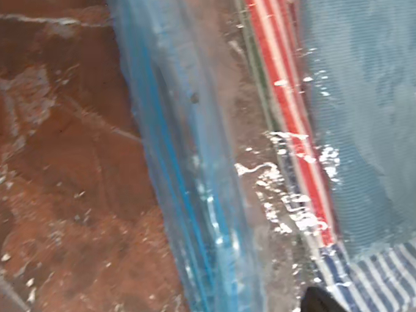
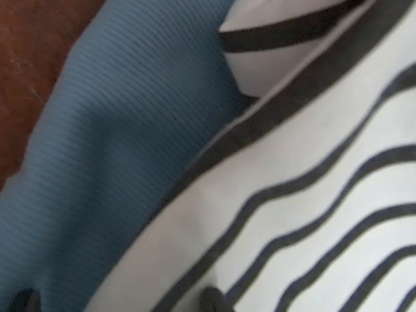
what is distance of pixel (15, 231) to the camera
0.091 m
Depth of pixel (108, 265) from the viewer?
0.108 m
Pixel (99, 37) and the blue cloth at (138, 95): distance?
0.017 m
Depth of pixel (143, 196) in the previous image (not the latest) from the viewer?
0.216 m
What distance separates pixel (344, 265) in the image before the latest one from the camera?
0.280 m
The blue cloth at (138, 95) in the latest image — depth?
0.101 m
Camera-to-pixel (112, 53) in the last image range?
0.097 m
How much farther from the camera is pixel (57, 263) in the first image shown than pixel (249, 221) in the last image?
0.101 m
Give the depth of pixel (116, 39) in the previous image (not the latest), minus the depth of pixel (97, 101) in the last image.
0.111 m
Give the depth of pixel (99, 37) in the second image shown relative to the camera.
0.097 m
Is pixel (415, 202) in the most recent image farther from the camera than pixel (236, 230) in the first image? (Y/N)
N
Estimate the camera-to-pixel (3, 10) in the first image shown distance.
0.177 m
